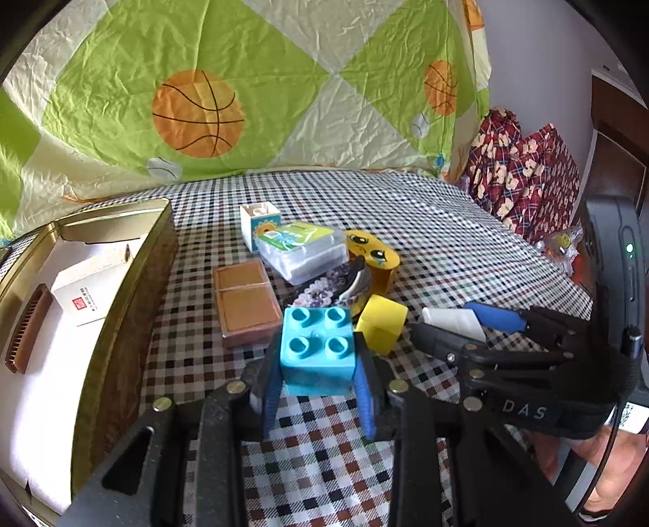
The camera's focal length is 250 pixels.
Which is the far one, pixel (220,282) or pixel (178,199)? pixel (178,199)
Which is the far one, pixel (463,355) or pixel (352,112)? pixel (352,112)
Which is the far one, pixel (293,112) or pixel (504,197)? pixel (504,197)
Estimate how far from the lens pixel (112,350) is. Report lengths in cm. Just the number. 9.3
